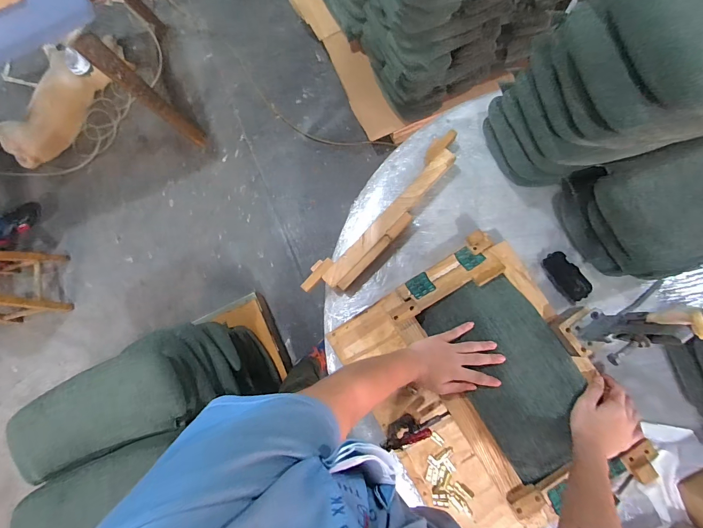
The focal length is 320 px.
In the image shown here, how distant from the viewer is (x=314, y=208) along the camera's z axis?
1.622 meters

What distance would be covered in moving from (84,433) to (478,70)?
71.85 inches

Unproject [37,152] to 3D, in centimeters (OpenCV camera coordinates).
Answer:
(-162.9, -57.9, 168.3)

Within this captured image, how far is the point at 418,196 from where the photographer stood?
736 millimetres

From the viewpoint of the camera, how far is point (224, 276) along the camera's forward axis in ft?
5.053

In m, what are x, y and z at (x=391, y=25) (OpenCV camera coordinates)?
(0.140, -0.842, 1.150)

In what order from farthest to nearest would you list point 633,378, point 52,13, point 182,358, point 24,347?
point 24,347
point 52,13
point 182,358
point 633,378

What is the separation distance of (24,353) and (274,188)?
4.638ft

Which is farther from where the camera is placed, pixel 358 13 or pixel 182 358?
pixel 358 13

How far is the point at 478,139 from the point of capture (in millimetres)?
770

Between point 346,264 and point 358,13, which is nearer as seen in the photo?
point 346,264

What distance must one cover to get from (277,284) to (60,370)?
1.140 meters

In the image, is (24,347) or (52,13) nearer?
(52,13)

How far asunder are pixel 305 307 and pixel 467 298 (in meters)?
1.006

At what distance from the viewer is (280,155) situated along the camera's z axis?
5.455 ft

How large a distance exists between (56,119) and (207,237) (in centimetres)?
104.4

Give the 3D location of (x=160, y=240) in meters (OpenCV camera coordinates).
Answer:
(-0.942, -0.113, 1.599)

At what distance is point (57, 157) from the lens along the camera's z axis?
1.701 meters

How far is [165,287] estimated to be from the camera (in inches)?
61.37

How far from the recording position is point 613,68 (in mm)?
398

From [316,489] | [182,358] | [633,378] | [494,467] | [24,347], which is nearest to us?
[316,489]

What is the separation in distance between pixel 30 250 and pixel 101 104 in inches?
32.89

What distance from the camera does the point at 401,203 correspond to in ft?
2.384
